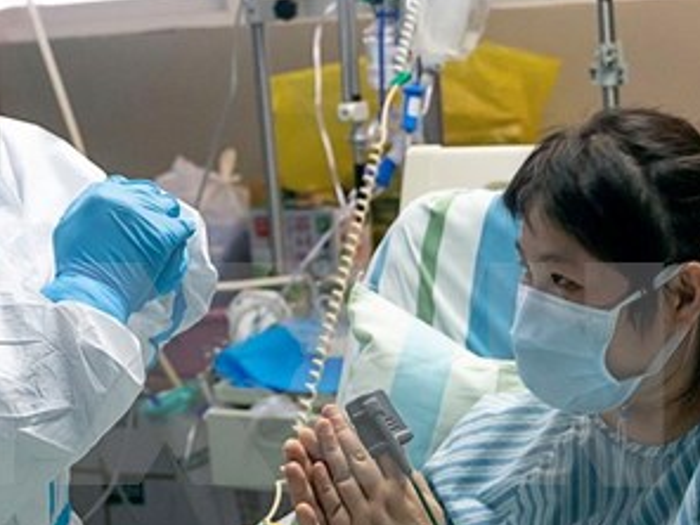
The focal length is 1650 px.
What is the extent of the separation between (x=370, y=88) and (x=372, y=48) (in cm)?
10

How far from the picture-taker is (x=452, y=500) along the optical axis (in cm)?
145

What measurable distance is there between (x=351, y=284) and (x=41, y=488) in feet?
2.26

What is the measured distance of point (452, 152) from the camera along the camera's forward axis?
1922 millimetres

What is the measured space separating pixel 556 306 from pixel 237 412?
107 cm

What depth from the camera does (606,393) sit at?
4.35 ft

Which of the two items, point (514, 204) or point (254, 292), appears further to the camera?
point (254, 292)

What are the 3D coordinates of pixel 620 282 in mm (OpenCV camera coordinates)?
(204, 15, 1273)

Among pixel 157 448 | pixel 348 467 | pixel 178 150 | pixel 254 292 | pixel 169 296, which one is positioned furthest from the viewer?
pixel 178 150

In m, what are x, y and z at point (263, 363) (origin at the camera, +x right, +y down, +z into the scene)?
(-0.13, 0.15, 2.42)

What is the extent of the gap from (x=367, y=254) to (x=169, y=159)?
3.91 feet

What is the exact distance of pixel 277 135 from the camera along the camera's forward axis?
2987mm

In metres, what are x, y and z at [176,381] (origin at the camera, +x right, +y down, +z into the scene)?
(-0.25, 0.17, 2.40)

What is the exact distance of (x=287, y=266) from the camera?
289cm

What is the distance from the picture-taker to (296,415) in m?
2.18

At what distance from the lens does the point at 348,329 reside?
5.92 ft

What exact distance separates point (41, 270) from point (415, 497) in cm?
50

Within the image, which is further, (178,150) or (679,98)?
(178,150)

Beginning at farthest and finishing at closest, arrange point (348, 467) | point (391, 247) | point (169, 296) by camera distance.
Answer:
point (391, 247) → point (169, 296) → point (348, 467)

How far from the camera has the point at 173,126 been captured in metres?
3.44

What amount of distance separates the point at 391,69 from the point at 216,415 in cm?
56

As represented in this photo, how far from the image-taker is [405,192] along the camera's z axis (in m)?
1.94
